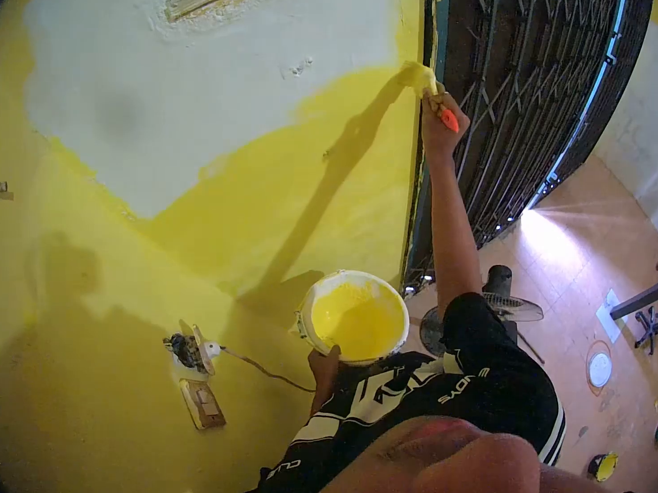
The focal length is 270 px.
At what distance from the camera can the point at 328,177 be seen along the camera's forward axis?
584 mm

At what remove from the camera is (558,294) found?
157.7 cm

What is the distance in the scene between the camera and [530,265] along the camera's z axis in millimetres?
1779

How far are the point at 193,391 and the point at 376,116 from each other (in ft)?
1.907

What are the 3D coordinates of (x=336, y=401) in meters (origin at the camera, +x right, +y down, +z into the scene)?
(0.009, 0.270, 0.421)

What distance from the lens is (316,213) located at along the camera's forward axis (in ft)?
2.189

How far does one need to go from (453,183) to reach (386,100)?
0.702 ft

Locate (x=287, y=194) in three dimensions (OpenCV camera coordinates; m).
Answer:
(-0.087, -0.109, 0.569)

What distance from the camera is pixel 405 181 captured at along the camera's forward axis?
723mm

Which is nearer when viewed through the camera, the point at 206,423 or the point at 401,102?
the point at 206,423

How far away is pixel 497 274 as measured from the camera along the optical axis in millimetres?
903

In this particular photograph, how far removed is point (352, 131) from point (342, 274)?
424mm

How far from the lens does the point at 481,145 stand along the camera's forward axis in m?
0.804

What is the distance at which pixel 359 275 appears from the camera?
0.809m

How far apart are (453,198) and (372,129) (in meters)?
0.227

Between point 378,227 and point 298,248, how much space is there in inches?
10.72

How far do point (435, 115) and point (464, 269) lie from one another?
257mm

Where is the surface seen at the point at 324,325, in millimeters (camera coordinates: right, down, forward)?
(-15, 256, 863)

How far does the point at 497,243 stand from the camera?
1982mm
